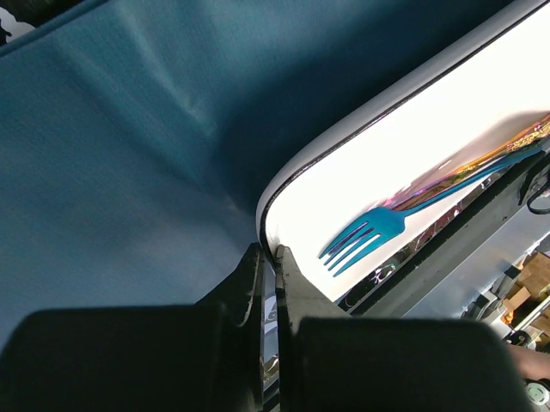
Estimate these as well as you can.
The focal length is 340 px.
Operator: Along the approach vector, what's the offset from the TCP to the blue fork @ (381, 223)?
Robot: 52 mm
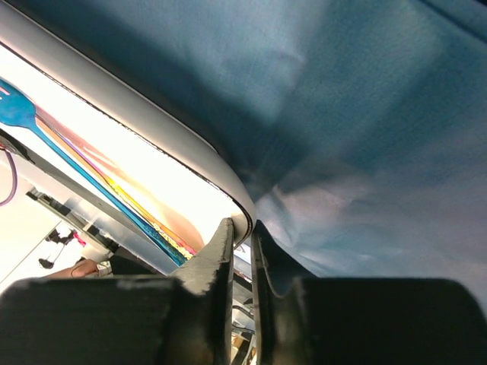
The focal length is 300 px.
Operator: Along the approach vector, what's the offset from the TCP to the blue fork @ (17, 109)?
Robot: 86 mm
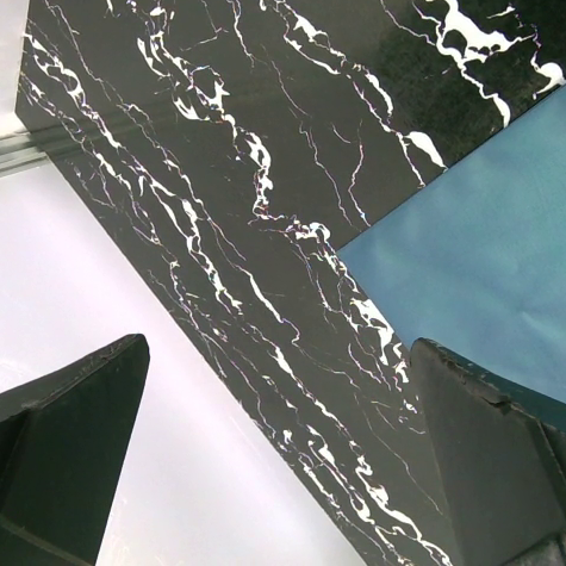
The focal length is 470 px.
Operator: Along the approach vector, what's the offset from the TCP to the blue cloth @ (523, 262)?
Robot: 95 mm
